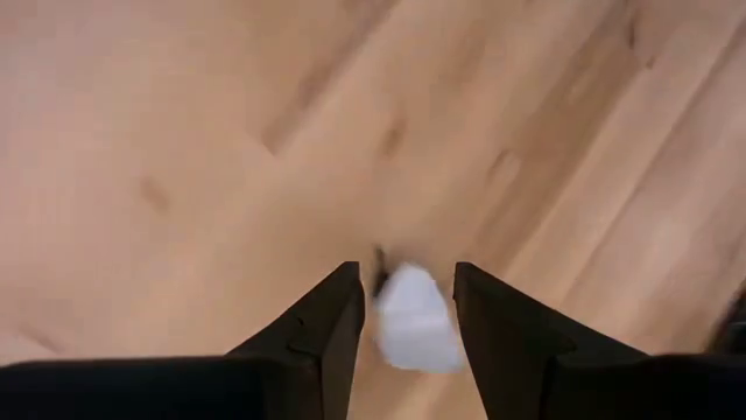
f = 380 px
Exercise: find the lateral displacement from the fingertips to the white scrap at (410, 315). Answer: Right by 0.4 inches.
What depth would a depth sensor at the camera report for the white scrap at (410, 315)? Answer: 8.5 inches.
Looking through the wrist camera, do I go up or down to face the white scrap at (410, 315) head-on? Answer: Down.
